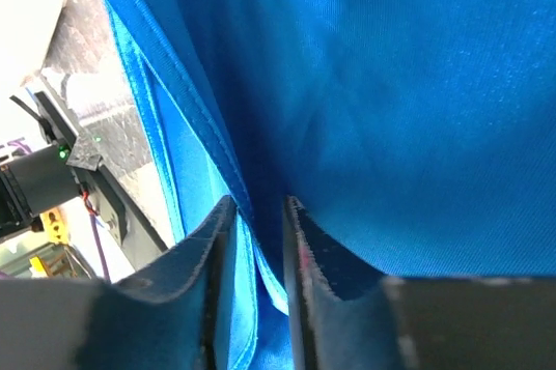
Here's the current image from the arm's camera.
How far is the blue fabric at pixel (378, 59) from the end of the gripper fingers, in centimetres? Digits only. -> 7.1
